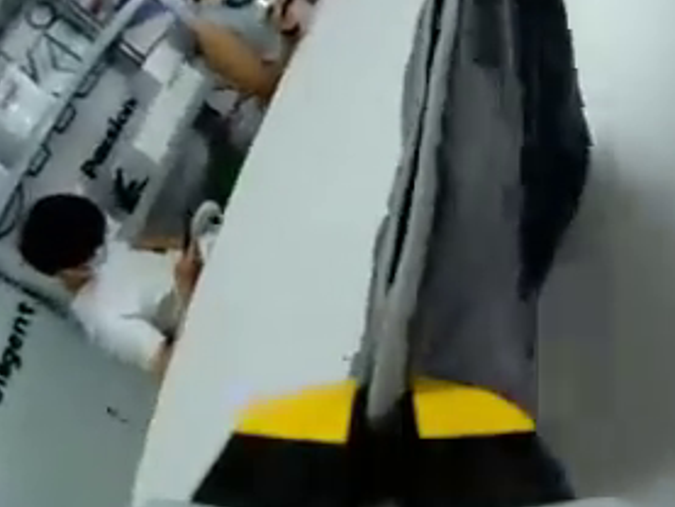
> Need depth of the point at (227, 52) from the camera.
172.2 cm
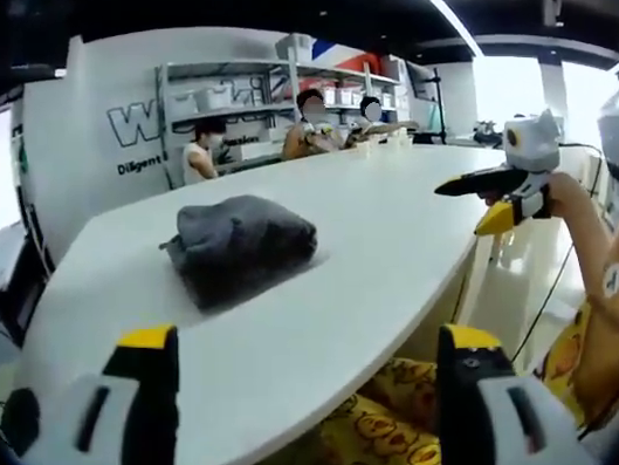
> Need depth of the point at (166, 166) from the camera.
261.2 cm
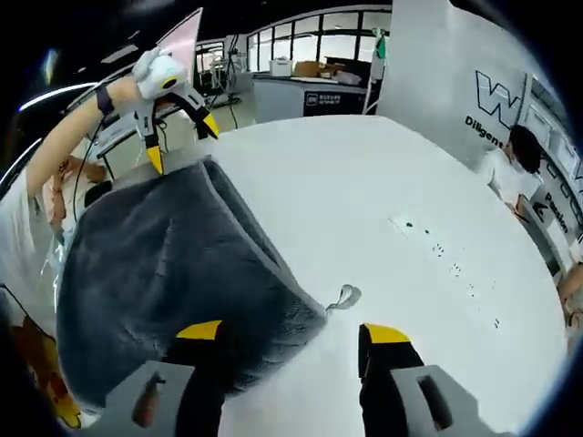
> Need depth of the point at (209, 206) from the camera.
22.8 cm
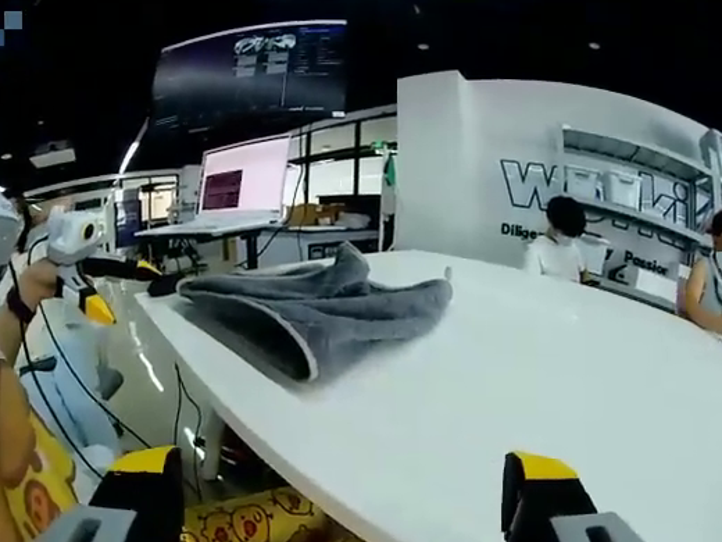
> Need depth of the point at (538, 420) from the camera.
19.7 cm
